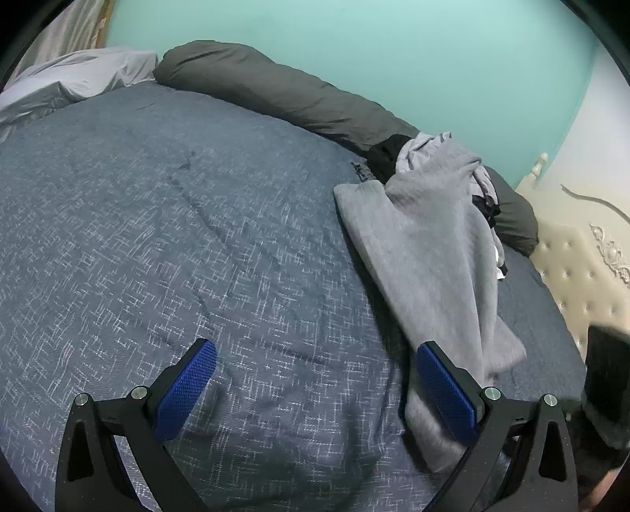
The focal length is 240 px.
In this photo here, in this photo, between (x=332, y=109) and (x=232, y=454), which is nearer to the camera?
(x=232, y=454)

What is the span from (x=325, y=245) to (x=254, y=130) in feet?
1.343

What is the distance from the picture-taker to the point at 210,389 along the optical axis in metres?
0.152

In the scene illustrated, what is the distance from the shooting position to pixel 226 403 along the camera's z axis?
0.150 m

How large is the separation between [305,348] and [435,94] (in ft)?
3.937

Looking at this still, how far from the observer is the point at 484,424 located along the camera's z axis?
0.158ft

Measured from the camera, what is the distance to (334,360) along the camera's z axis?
0.700 ft

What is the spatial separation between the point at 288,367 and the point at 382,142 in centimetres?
71.6

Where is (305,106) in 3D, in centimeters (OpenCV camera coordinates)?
(-3.4, -50.6, 63.8)

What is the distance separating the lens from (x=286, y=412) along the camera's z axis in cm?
16.5

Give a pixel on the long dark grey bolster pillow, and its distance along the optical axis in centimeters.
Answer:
[283,91], 61.6 centimeters

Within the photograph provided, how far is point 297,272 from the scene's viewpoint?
10.52 inches

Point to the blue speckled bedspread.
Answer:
[189,244]

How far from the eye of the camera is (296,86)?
63.0cm

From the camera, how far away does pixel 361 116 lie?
2.261 feet

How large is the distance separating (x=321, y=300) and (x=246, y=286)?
8.0 cm

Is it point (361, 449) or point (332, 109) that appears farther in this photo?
point (332, 109)

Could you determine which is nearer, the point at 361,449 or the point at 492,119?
the point at 361,449

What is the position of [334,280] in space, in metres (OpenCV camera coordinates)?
(0.021, 0.014, 0.283)
